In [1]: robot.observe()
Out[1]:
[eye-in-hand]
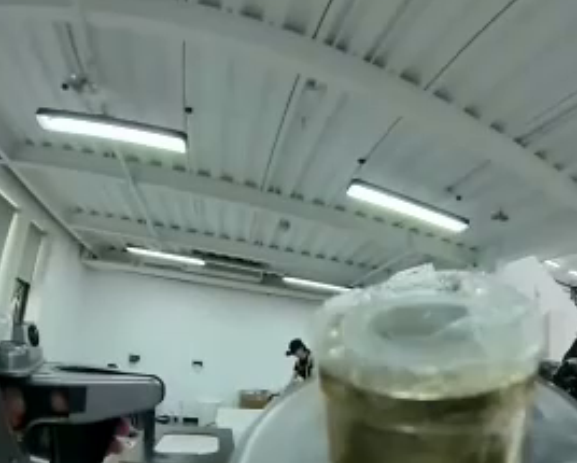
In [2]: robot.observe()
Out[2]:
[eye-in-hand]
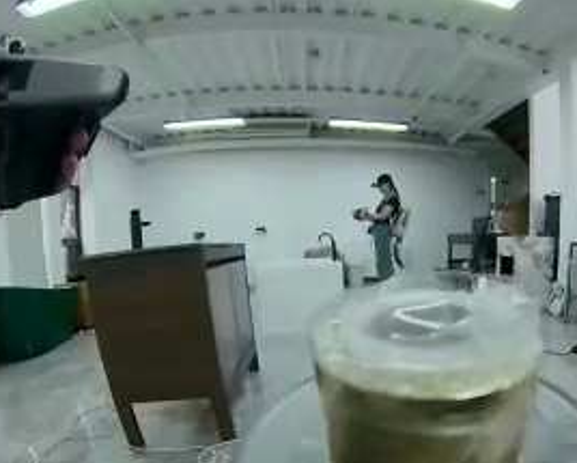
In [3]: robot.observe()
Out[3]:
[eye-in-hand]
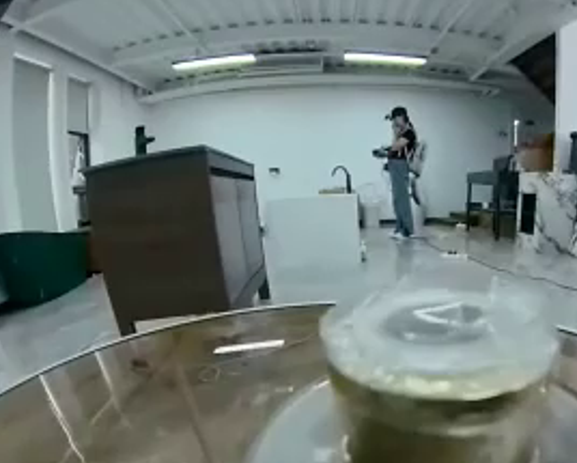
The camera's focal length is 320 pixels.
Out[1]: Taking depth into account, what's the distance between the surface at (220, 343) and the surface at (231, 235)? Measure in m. 1.97
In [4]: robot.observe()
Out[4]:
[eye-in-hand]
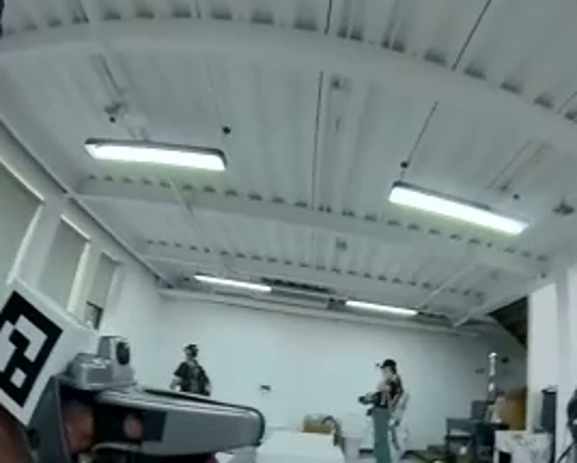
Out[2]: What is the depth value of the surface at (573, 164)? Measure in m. 2.34
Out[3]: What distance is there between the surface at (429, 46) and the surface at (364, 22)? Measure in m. 0.96
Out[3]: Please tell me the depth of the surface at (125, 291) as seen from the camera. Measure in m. 1.23
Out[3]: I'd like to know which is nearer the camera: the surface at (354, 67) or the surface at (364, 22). surface at (364, 22)
